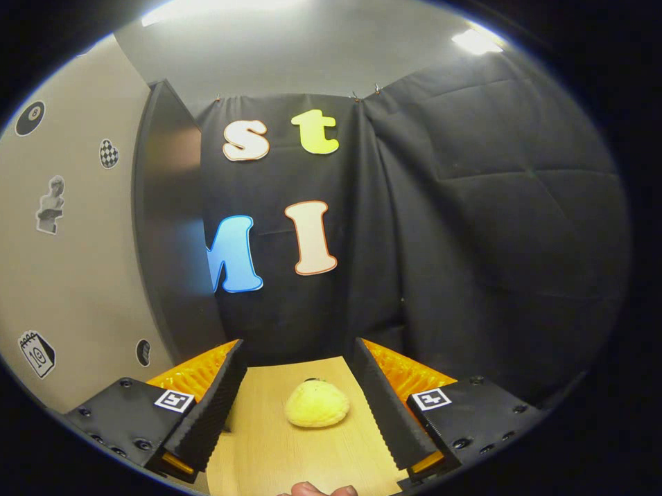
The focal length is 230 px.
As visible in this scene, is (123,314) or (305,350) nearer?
(123,314)

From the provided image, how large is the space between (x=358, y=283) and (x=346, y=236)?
0.217m

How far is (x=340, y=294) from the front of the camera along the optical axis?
879 millimetres

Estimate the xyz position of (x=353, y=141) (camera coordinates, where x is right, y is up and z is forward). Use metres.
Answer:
(0.118, 0.551, 0.910)

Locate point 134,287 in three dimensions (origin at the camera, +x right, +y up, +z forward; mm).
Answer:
(-262, -61, 207)

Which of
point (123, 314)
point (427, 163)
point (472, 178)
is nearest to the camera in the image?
point (123, 314)

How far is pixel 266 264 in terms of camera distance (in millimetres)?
800

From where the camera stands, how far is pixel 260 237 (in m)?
0.795

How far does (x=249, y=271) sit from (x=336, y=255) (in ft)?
1.125

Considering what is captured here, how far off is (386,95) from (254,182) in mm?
781

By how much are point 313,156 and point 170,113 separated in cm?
66.1

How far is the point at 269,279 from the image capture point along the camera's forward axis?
0.803 metres

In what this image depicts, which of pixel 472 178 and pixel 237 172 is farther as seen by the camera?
pixel 237 172

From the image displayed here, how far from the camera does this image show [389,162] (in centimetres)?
81.6

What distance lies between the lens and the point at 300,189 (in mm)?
850

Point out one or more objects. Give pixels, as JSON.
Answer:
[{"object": "worktop", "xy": [270, 455]}]

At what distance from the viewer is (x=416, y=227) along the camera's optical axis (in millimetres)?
743

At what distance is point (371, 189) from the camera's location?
866mm
